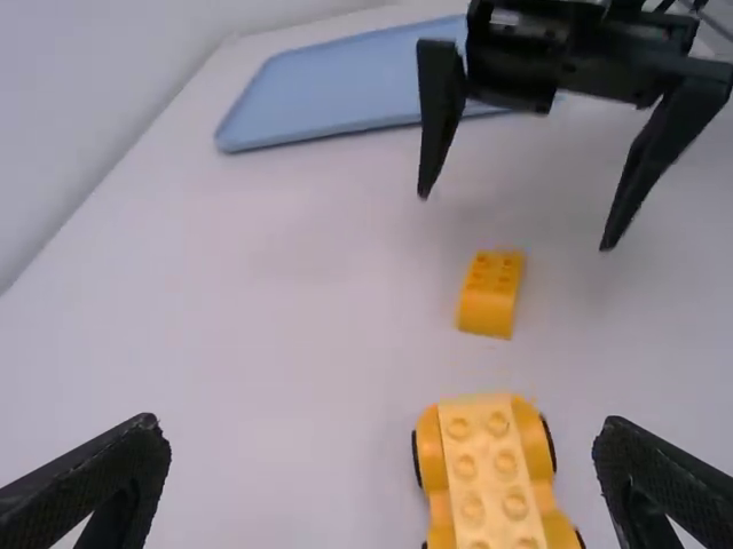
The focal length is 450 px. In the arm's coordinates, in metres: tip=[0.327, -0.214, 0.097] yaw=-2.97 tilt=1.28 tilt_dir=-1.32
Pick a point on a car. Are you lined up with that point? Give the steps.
Car: pixel (489, 475)
Going straight down, the gripper lands: below the picture
Gap right in the picture ≈ 0.019 m
Gap up in the picture ≈ 0.030 m
Picture right, in the arm's axes = (cos(yaw), sin(yaw)) = (cos(-2.97), sin(-2.97)) = (-0.985, -0.171)
Picture up, in the arm's axes = (-sin(yaw), cos(yaw)) = (0.171, -0.985)
Move = gap right * picture right + gap up * picture up = 0.019 * (-0.985, -0.171) + 0.030 * (0.171, -0.985) = (-0.014, -0.033) m
Target = tip + move = (0.327, -0.214) + (-0.014, -0.033) = (0.313, -0.247) m
Length of the move = sqrt((-0.014)^2 + (-0.033)^2) = 0.036 m
Lined up (within 0.02 m)? 0.036 >= 0.02, so no
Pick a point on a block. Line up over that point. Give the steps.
Block: pixel (491, 296)
Going straight down, the gripper lands: below the picture
Gap right in the picture ≈ 0.038 m
Gap up in the picture ≈ 0.138 m
Picture right, in the arm's axes = (cos(yaw), sin(yaw)) = (cos(-2.97), sin(-2.97)) = (-0.985, -0.171)
Picture up, in the arm's axes = (-sin(yaw), cos(yaw)) = (0.171, -0.985)
Move = gap right * picture right + gap up * picture up = 0.038 * (-0.985, -0.171) + 0.138 * (0.171, -0.985) = (-0.014, -0.142) m
Target = tip + move = (0.327, -0.214) + (-0.014, -0.142) = (0.313, -0.356) m
Length of the move = sqrt((-0.014)^2 + (-0.142)^2) = 0.143 m
Already lined up (within 0.02 m)? 0.143 >= 0.02, so no
